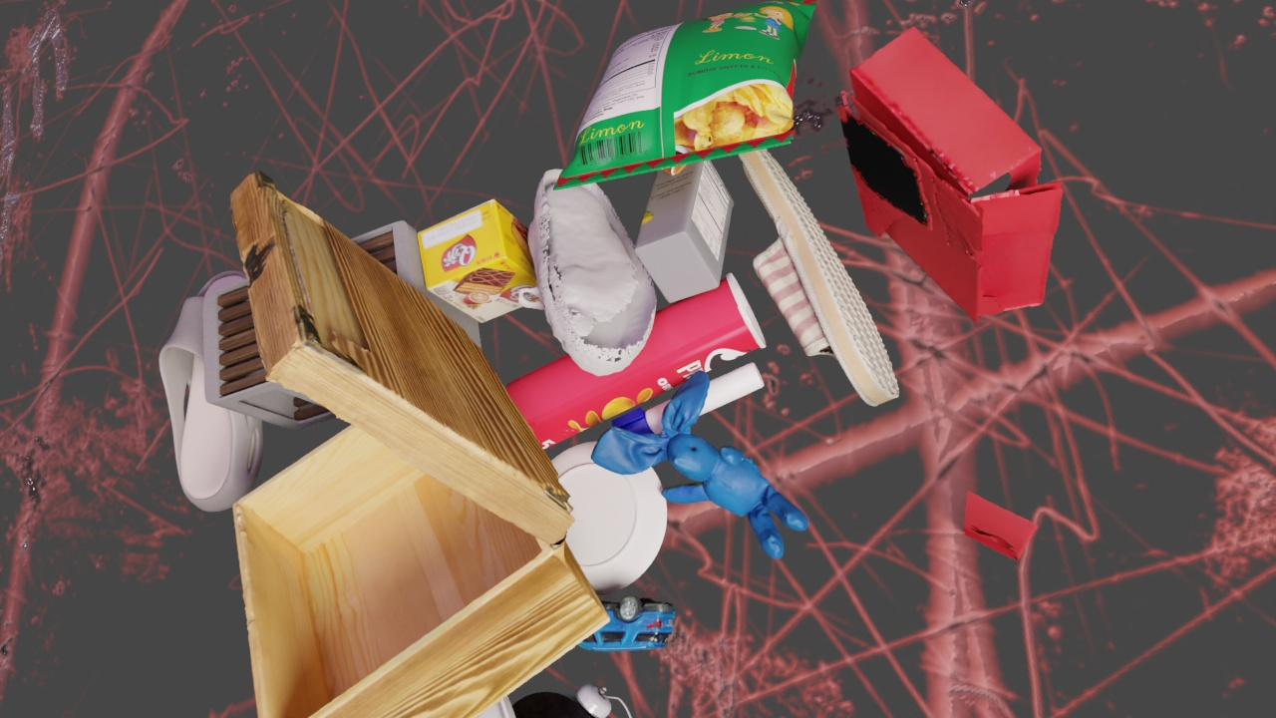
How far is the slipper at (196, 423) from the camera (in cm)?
94.8
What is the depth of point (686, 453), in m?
0.70
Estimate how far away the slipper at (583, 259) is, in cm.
79.5
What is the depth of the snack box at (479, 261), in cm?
85.3
